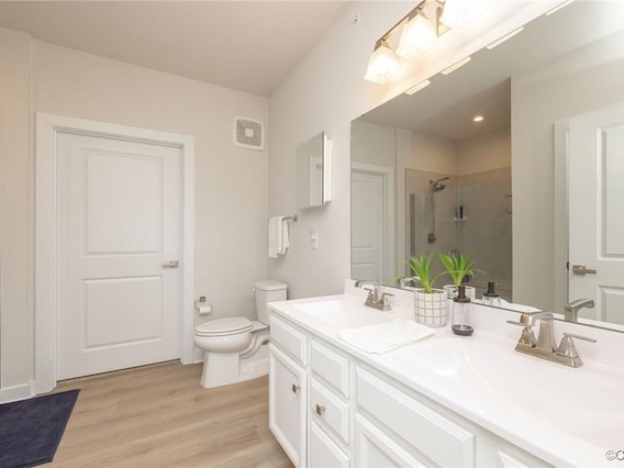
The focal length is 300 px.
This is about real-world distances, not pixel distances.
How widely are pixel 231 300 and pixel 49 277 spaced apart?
4.33 feet

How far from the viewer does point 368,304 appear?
150 cm

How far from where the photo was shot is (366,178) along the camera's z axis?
1.68m

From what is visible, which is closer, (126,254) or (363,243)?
(363,243)

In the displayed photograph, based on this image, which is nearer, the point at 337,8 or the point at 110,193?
the point at 337,8

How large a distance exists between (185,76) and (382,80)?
1953 millimetres

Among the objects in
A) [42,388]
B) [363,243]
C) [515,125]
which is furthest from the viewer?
[42,388]

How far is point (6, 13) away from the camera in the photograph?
6.32 feet

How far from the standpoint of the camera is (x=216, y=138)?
2784 millimetres

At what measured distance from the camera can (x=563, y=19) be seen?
34.9 inches

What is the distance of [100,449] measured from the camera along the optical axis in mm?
1592

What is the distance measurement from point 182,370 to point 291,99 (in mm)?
2431

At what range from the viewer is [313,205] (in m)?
2.08

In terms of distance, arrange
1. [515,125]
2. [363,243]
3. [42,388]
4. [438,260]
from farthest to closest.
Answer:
[42,388] > [363,243] > [438,260] > [515,125]

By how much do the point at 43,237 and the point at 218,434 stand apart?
1837 mm

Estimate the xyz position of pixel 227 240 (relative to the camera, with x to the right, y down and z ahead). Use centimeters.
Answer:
(-78, 6, 284)

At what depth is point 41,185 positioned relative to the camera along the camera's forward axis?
2196 mm

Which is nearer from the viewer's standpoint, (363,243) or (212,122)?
(363,243)

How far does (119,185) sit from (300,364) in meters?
2.20

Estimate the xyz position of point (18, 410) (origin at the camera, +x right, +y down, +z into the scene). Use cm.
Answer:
(-185, 111, 195)

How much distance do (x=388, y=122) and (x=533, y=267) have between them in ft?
3.13

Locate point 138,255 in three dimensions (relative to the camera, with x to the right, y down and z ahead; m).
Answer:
(-1.45, 0.18, 2.58)

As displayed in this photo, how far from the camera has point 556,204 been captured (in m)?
0.91
